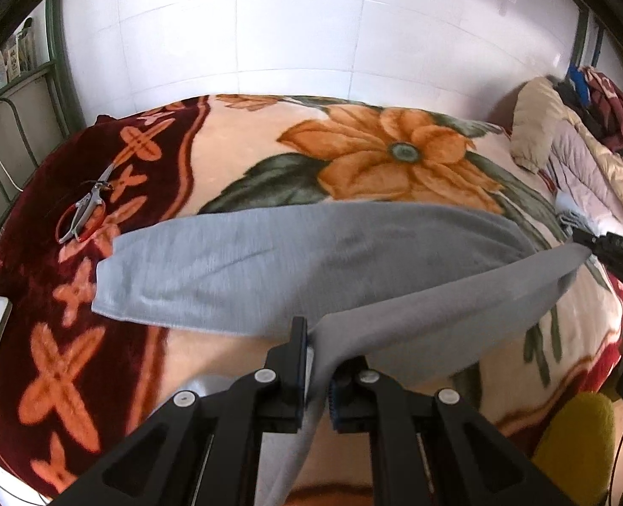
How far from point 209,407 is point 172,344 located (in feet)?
0.600

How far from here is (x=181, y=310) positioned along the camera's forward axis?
0.783 ft

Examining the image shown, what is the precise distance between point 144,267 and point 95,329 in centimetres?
9.8

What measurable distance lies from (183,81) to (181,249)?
0.578 meters

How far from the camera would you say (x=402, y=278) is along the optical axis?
272mm

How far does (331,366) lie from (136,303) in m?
0.248

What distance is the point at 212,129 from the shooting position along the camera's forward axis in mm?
465

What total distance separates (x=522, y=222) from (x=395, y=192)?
26.3 cm

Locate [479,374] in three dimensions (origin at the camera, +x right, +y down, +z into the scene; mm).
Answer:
(182, 130, 216)

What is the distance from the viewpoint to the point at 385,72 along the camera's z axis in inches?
24.66

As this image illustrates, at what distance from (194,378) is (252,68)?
2.381 feet

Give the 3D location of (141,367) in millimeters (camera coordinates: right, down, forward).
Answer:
(-163, 109, 192)

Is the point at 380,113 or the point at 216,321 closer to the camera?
the point at 216,321

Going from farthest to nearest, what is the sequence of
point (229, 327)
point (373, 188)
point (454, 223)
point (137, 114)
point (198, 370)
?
1. point (137, 114)
2. point (373, 188)
3. point (454, 223)
4. point (229, 327)
5. point (198, 370)

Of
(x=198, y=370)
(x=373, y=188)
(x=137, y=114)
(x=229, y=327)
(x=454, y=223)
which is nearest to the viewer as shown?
(x=198, y=370)

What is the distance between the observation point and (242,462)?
0.044 meters

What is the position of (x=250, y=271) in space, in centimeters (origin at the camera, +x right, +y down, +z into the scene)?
(-6.6, 2.0, 27.6)

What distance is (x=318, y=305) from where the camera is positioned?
251 millimetres

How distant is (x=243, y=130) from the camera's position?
1.555 feet

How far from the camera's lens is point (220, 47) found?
1.635 ft

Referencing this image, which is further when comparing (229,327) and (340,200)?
(340,200)

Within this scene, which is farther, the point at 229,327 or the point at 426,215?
the point at 426,215

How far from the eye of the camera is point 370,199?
378 millimetres
